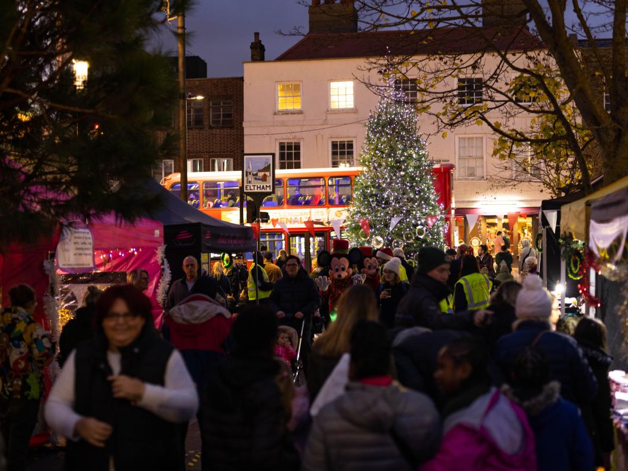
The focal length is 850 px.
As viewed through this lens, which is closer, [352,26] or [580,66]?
[580,66]

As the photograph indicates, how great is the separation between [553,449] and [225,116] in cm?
4110

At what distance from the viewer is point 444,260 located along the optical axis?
22.2 ft

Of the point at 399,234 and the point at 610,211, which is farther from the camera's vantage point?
the point at 399,234

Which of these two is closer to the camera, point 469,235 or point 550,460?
point 550,460

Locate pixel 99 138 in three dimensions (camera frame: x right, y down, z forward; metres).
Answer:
(-1.54, -0.70, 6.12)

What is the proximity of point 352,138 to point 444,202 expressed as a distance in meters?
9.17

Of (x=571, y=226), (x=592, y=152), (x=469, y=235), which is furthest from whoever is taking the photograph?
(x=469, y=235)

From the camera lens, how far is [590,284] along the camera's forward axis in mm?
10733

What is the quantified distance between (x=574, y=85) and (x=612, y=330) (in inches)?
194

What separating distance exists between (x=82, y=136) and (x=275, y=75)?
3738 centimetres

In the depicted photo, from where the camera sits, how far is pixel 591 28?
13747mm

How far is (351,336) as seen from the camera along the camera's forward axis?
451cm

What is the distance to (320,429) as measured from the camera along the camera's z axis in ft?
12.8

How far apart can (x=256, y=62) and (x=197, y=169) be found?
6.41 m

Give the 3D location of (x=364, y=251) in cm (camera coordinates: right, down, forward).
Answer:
(96, 31, 1604)

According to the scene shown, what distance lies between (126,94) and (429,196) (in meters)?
27.2

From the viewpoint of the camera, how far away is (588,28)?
44.4 feet

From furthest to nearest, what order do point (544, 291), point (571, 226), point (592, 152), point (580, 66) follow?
point (592, 152) → point (580, 66) → point (571, 226) → point (544, 291)

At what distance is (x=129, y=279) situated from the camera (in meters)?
10.6

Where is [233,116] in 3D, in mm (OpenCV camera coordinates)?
(-4174, -6217, 44354)

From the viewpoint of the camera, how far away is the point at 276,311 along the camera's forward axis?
1214cm

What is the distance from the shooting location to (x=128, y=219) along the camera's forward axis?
6431 millimetres
